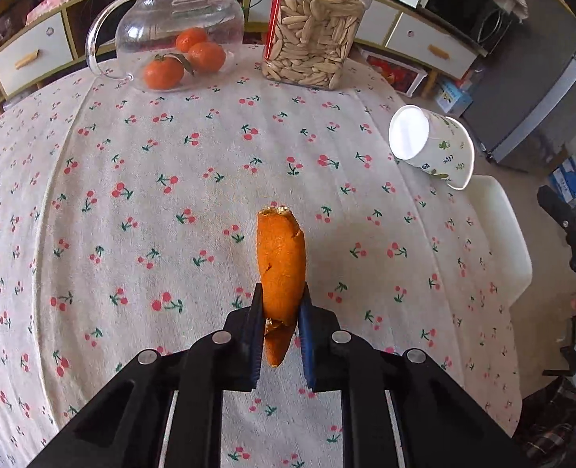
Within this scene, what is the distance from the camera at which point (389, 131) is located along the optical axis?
210 mm

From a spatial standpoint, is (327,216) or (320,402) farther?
(327,216)

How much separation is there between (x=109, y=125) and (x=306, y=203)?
19.1cm

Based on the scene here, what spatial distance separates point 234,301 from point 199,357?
0.072 m

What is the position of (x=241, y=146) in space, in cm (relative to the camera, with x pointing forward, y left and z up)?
(17.7, 3.5, 6.7)

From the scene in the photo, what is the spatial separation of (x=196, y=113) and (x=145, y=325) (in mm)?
171

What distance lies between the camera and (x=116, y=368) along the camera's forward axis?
10.0 centimetres

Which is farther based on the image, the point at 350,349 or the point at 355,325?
the point at 355,325

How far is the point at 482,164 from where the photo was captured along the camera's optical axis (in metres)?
0.854

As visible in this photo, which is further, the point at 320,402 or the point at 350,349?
the point at 320,402

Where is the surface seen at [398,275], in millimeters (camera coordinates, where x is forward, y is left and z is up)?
(162, -80, -30)

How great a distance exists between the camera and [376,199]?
0.184 m

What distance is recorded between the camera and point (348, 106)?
22.5 cm

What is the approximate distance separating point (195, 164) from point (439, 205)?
0.218 metres

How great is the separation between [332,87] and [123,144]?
213 mm

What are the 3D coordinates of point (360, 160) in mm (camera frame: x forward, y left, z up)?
(197, -63, 63)

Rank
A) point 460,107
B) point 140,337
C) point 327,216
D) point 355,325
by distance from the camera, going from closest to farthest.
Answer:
1. point 140,337
2. point 355,325
3. point 327,216
4. point 460,107

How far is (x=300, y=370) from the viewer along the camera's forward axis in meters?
0.125

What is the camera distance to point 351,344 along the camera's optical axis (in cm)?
7.0

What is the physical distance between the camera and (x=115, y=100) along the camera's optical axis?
17.2cm

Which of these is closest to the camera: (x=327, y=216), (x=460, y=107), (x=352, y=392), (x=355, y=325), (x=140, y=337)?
(x=352, y=392)

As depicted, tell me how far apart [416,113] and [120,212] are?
0.810ft

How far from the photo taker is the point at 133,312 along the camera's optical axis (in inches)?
4.62
